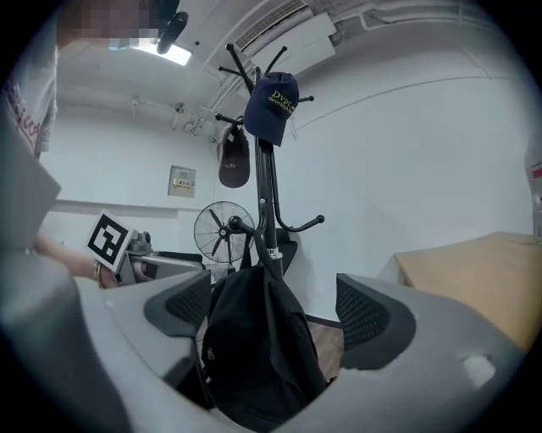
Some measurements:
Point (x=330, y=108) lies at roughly 1016 millimetres from the camera.
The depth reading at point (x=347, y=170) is 947 millimetres.
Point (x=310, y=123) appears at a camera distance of 1173 millimetres.
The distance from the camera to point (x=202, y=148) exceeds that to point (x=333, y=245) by 1262 millimetres.
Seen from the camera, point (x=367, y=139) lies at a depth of 826 millimetres.
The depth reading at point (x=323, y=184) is 1084 millimetres.
